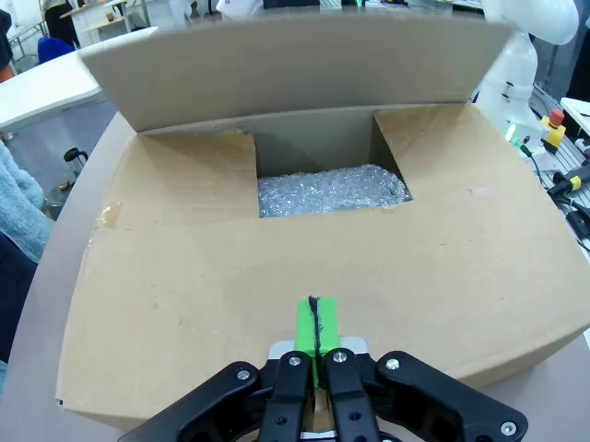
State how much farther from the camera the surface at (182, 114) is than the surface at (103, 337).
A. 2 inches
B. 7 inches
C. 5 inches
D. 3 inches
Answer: C.
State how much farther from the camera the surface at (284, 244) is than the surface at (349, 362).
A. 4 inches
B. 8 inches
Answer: A.
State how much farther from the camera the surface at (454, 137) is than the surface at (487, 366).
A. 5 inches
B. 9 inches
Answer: A.
